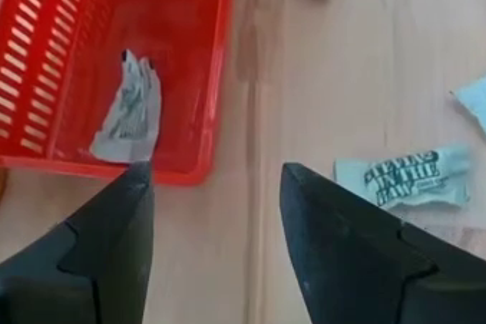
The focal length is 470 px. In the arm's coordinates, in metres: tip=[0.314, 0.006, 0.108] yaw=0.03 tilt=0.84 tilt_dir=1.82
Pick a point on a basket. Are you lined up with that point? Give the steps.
Basket: pixel (129, 10)
Spot straight below the gripper: (258, 252)
Gap right in the picture ≈ -0.060 m
Gap up in the picture ≈ 0.132 m
Picture right, in the arm's axes = (cos(yaw), sin(yaw)) = (cos(0.03), sin(0.03)) = (1.000, 0.030)
Picture up, in the arm's axes = (-sin(yaw), cos(yaw)) = (-0.030, 1.000)
Move = gap right * picture right + gap up * picture up = -0.060 * (1.000, 0.030) + 0.132 * (-0.030, 1.000) = (-0.064, 0.130) m
Goal = tip + move = (0.314, 0.006) + (-0.064, 0.130) = (0.250, 0.136) m
Length of the move = sqrt((-0.064)^2 + 0.130^2) = 0.145 m
Lined up (within 0.02 m)? 0.145 >= 0.02, so no
